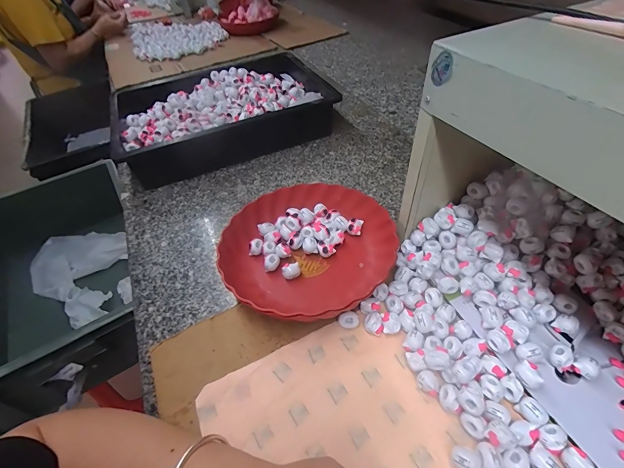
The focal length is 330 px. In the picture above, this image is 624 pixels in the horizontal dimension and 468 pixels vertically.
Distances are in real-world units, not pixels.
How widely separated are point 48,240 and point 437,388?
38.00 inches

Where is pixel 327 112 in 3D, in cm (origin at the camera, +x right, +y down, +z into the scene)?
(3.2, -24.6, 66.2)

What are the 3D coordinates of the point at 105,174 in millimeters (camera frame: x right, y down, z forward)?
(-541, -157, 857)

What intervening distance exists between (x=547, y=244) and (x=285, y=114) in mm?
484

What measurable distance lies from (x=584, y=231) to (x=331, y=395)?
0.383 m

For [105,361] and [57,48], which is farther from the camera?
[57,48]

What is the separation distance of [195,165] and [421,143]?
45.0cm

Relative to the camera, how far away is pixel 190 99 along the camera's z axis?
72.0cm

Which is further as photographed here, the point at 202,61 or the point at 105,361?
the point at 202,61

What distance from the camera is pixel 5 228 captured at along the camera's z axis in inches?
31.40

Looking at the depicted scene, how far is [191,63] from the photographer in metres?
1.061

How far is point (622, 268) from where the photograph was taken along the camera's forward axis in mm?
390

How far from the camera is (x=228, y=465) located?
245 mm

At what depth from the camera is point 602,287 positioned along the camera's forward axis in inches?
15.43

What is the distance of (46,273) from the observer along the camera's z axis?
0.798 meters

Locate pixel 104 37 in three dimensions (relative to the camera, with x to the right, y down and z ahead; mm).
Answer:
(-776, -738, 1223)

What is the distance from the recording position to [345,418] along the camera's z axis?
34.1cm

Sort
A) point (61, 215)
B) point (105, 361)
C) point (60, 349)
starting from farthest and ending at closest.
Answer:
point (61, 215)
point (105, 361)
point (60, 349)

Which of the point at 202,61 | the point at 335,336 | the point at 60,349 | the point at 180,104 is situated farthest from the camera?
the point at 202,61

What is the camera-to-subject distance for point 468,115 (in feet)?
0.952

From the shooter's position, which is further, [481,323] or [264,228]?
[264,228]

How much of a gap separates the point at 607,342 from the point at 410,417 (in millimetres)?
237

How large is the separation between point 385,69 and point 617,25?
71.8 centimetres
